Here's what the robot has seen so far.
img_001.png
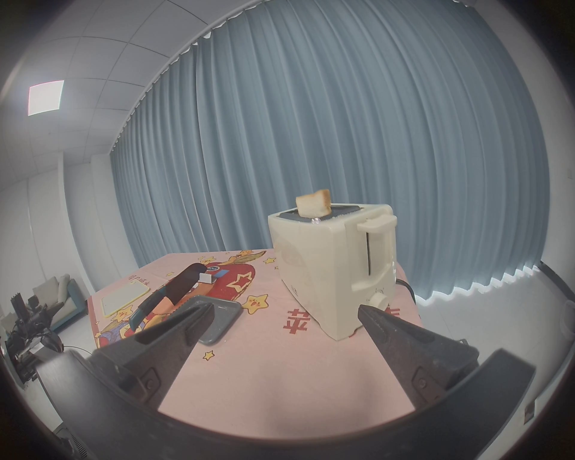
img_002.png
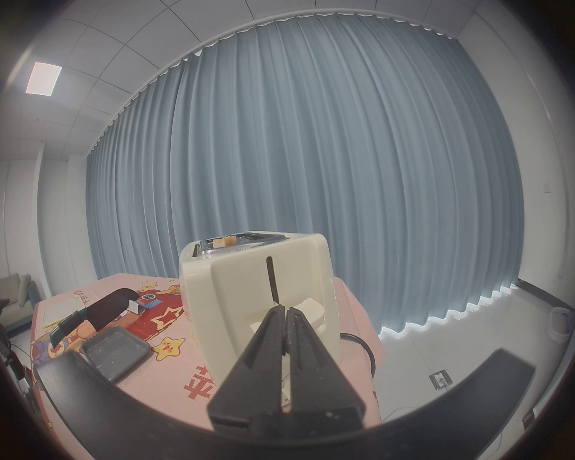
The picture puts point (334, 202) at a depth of eighty-seven centimetres.
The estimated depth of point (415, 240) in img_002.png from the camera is eighty centimetres.
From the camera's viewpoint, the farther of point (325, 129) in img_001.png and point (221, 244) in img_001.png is point (221, 244) in img_001.png.
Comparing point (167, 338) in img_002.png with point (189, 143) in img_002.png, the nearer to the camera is point (167, 338) in img_002.png.
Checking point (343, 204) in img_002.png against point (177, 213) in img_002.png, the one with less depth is point (343, 204) in img_002.png.
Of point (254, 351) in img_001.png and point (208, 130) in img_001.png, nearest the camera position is point (254, 351) in img_001.png.
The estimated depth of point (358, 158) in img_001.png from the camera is eighty-two centimetres.
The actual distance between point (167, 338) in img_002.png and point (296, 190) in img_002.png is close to eighty-six centimetres.
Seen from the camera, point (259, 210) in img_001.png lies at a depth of one hundred eleven centimetres.
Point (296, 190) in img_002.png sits eighty-nine centimetres from the camera.
